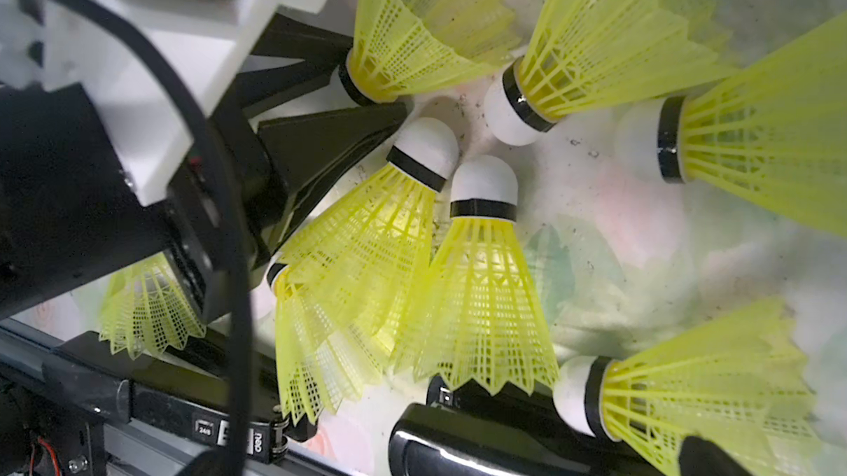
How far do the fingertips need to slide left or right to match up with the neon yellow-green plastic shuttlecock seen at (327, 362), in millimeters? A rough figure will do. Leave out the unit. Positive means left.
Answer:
+49
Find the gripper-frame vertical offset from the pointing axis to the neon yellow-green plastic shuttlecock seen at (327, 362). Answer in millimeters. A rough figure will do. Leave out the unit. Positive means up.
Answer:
-59
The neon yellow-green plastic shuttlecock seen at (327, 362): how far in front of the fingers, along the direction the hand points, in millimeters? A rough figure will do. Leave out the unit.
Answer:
84
